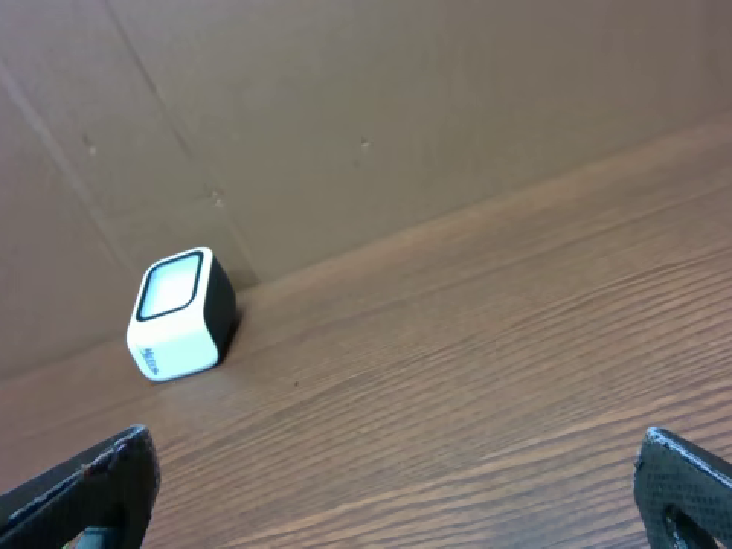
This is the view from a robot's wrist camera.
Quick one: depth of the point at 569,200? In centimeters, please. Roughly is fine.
54 centimeters.

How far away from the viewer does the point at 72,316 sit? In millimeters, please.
679 millimeters.

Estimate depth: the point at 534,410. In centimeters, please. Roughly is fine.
32 centimeters.

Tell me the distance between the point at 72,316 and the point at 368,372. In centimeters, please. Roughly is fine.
47 centimeters.

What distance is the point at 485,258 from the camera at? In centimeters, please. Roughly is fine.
50 centimeters.

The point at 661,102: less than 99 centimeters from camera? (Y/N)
Y.

